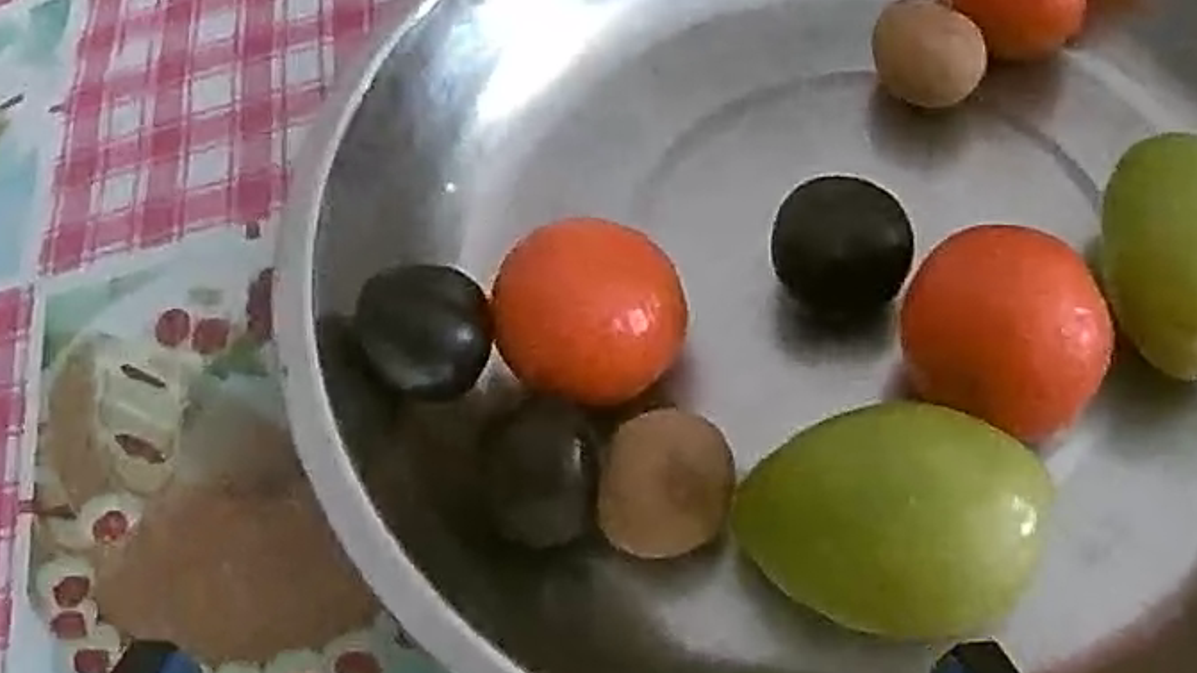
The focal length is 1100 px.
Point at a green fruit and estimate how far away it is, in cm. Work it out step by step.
Location: (903, 522)
Edges: (853, 629), (927, 405)
Apparent size = √((927 - 853)² + (629 - 405)²) = 236 px
Actual size ≈ 3.8 cm
Distance = focal length × actual size / apparent size = 1100 × 3.8 / 236 = 17.7 cm
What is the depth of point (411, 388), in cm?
20.1
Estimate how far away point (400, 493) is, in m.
0.188
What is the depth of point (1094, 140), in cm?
23.0
